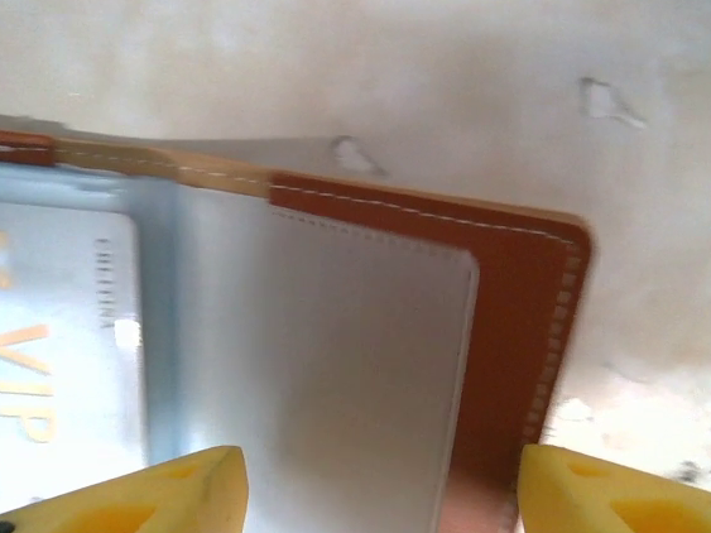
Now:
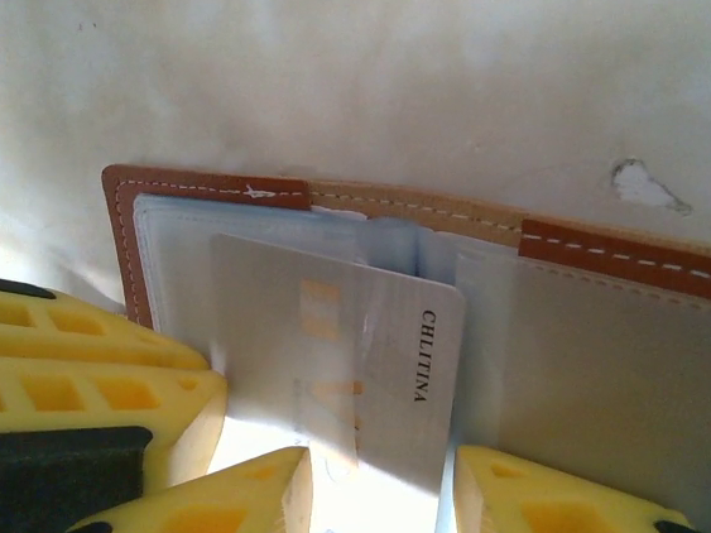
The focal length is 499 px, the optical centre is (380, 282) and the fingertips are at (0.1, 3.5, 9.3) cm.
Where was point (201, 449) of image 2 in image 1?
out of view
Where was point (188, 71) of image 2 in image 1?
out of view
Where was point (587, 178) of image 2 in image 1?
[315, 149]
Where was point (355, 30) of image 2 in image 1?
out of view
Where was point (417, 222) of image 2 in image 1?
[176, 180]
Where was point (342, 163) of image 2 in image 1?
[96, 123]
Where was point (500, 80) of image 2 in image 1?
[246, 64]
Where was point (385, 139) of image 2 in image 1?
[141, 103]
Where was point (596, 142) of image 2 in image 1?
[319, 122]
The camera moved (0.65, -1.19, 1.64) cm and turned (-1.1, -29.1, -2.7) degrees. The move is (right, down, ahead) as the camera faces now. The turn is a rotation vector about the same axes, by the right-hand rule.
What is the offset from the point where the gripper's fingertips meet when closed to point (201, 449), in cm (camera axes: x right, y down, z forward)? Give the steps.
Match in image 1: out of view, so can't triangulate
Depth by eye ≈ 9.3 cm
Right of the camera = (x - centre x) · depth / focal length = (201 - 380) · 9.3 / 499 = -3.3 cm
Down from the camera = (y - centre y) · depth / focal length = (449 - 282) · 9.3 / 499 = 3.1 cm
From the fingertips = (right, down, depth) - fingertips = (-3.3, 3.1, 9.3) - (0.1, 3.5, 9.3) = (-3.4, -0.4, 0.0) cm
Is that point where the fingertips would close? maybe
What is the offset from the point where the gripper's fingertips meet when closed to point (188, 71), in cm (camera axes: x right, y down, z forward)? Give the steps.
Match in image 1: out of view, so can't triangulate
Depth by eye ≈ 10.2 cm
Right of the camera = (x - centre x) · depth / focal length = (188 - 380) · 10.2 / 499 = -3.9 cm
Down from the camera = (y - centre y) · depth / focal length = (71 - 282) · 10.2 / 499 = -4.3 cm
From the fingertips = (right, down, depth) - fingertips = (-3.9, -4.3, 10.2) - (0.1, 3.5, 9.3) = (-4.0, -7.8, 0.9) cm
Is that point where the fingertips would close? no
